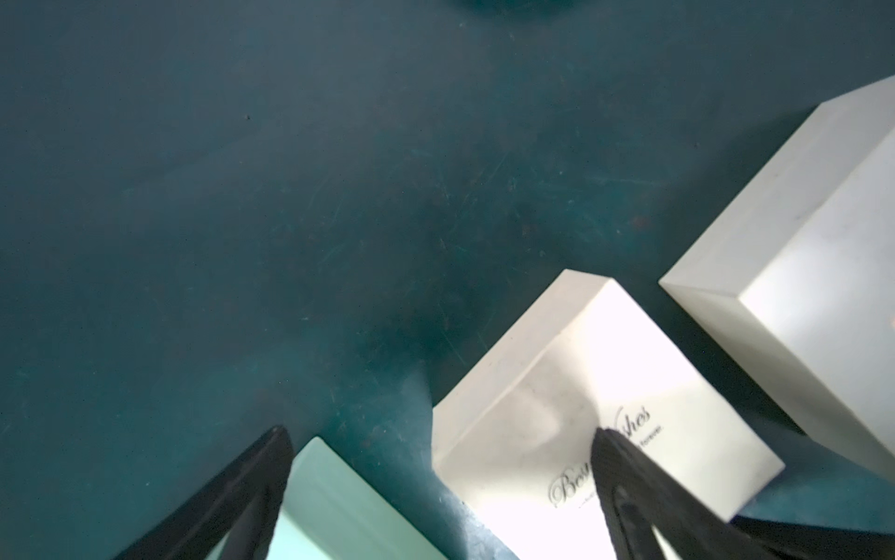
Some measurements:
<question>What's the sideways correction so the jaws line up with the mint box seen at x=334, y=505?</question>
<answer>3.9 centimeters to the left</answer>
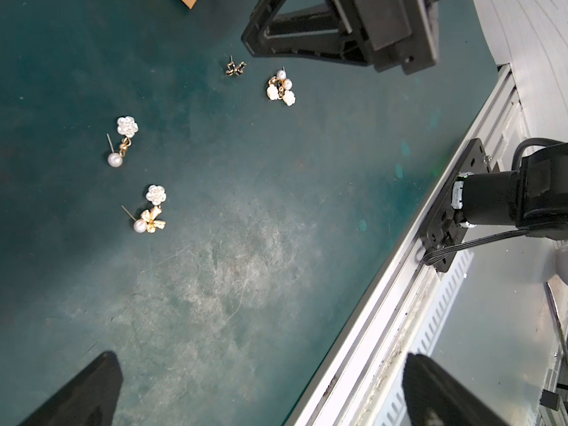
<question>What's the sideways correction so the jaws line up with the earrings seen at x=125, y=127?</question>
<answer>8.6 centimeters to the left</answer>
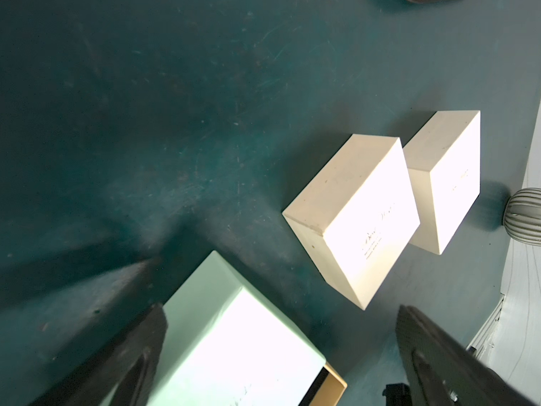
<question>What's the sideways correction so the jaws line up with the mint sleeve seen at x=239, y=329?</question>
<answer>1.9 centimeters to the left</answer>
